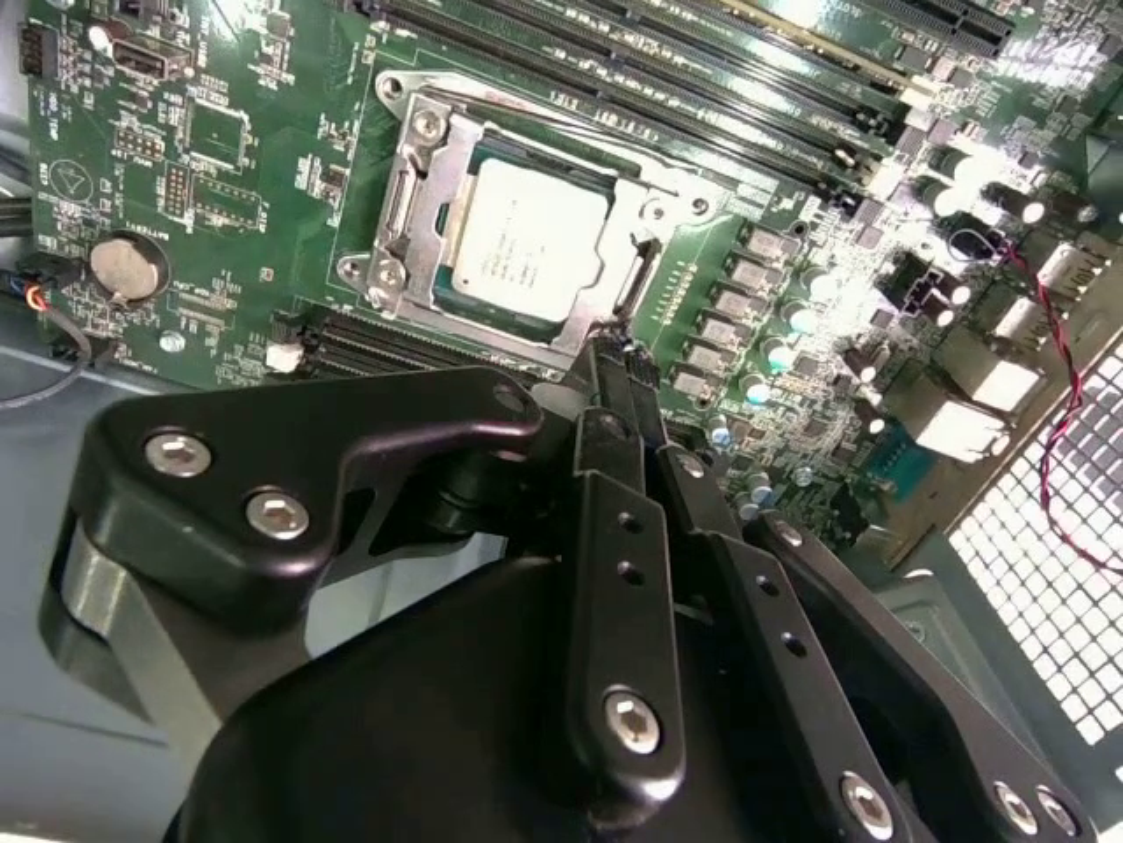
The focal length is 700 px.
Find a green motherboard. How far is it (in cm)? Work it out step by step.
Pixel: (781, 188)
Edge pixels: (76, 271), (1099, 271)
Apparent size = 1099 - 76 = 1023 px
Actual size: about 31.5 cm
Depth = focal length * actual size / apparent size = 700 * 31.5 / 1023 = 21.6 cm
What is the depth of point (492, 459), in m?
0.105
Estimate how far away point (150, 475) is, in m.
0.067
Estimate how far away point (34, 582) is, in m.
0.167
